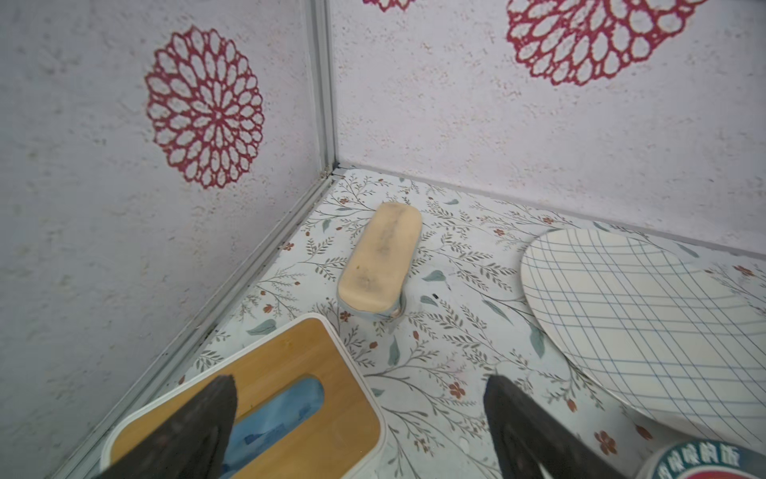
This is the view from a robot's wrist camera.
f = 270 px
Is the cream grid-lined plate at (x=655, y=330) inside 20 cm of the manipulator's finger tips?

No

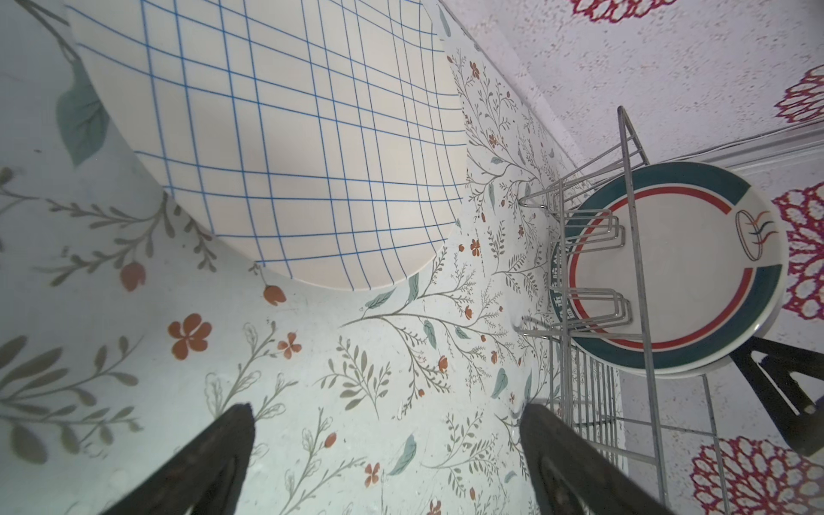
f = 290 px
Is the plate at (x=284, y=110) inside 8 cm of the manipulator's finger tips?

No

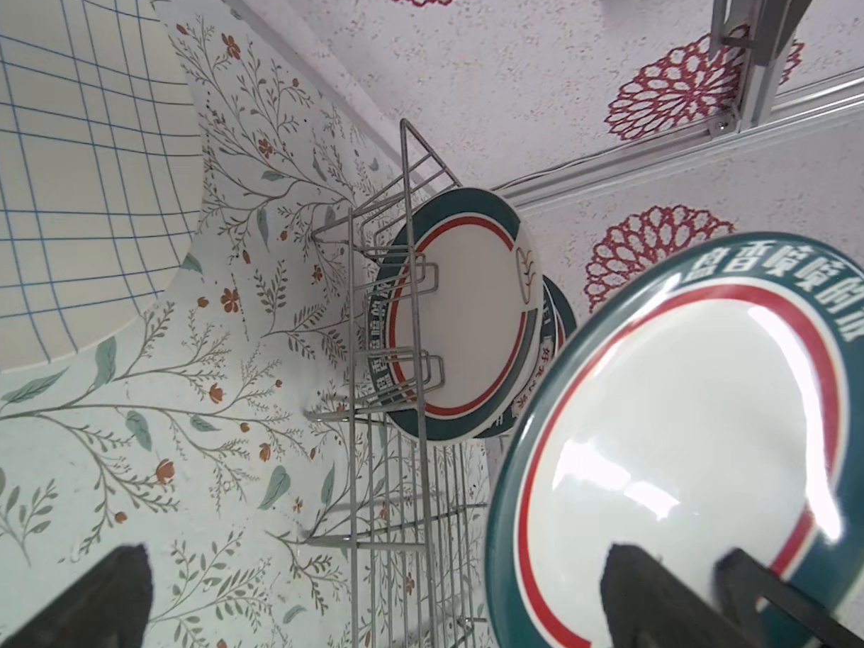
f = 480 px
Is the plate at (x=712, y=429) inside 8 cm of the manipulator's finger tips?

No

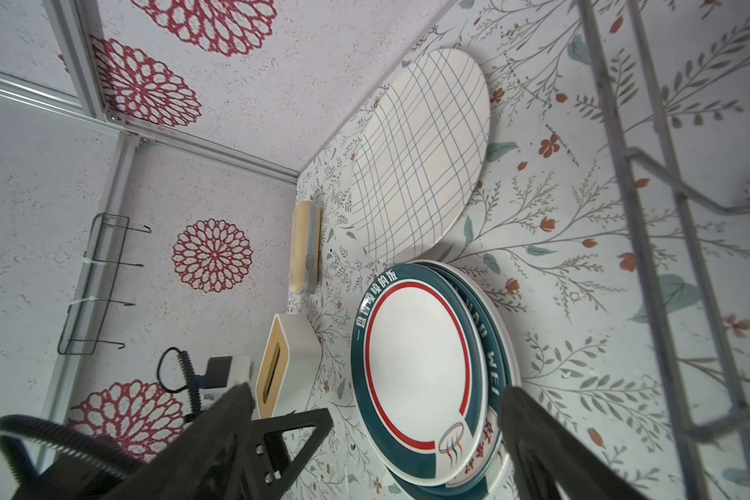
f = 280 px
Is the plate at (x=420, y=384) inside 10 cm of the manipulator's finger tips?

No

